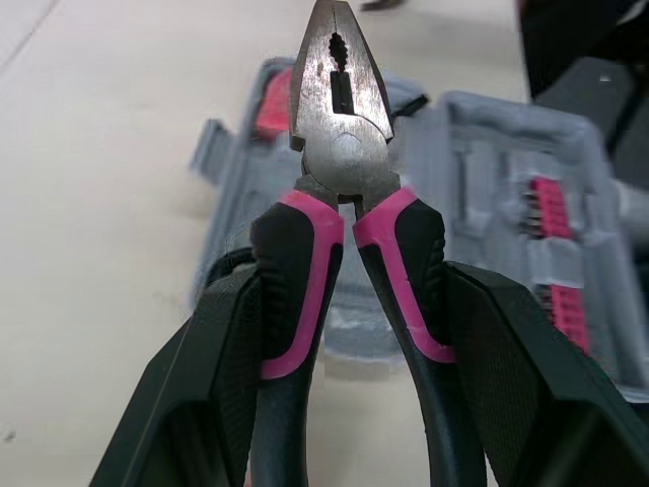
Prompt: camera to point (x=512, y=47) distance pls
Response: 343 millimeters.

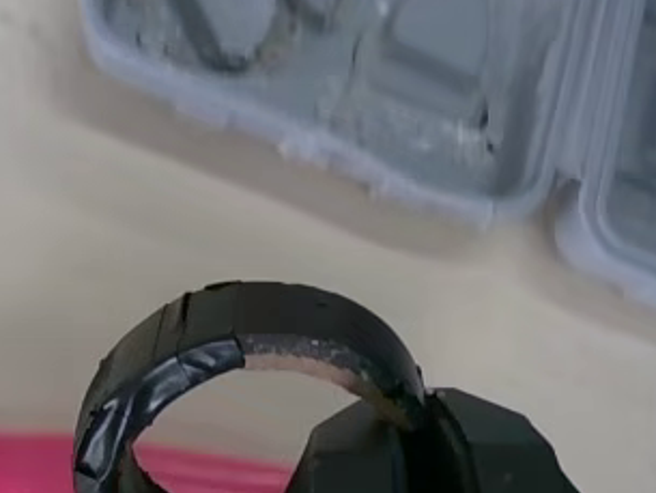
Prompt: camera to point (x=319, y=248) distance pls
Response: 216 millimeters.

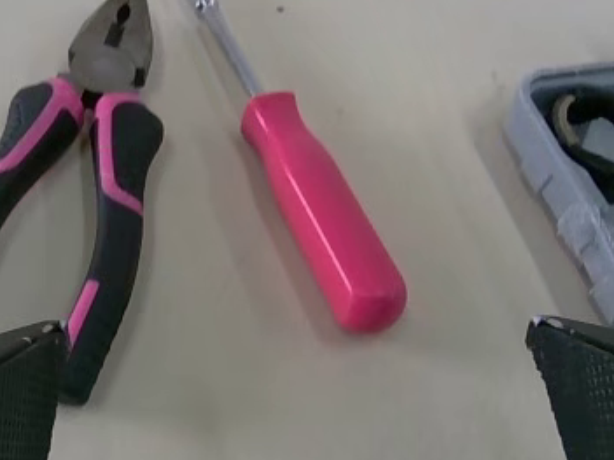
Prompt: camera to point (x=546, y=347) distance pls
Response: 101 millimeters.

